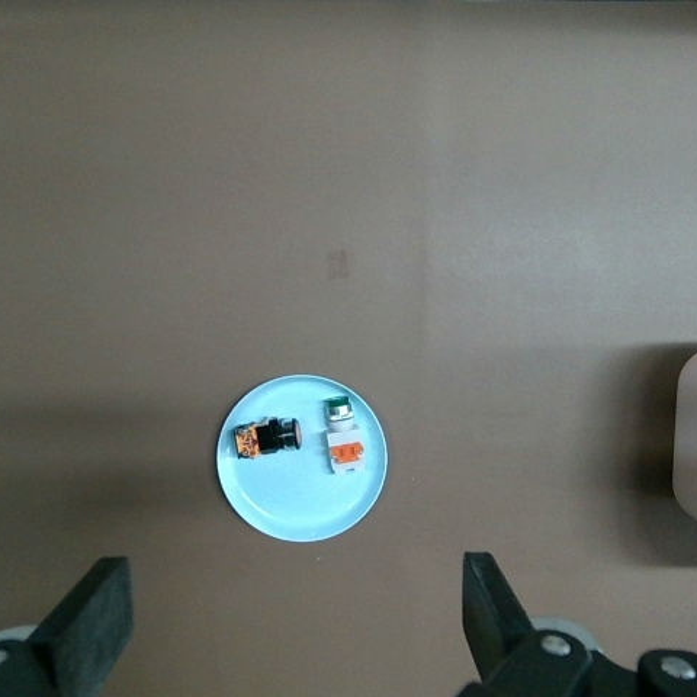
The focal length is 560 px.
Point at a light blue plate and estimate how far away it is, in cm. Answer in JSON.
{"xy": [288, 492], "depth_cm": 62.4}
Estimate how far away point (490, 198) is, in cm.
60.8
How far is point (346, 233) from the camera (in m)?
0.609
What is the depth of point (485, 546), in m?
0.634
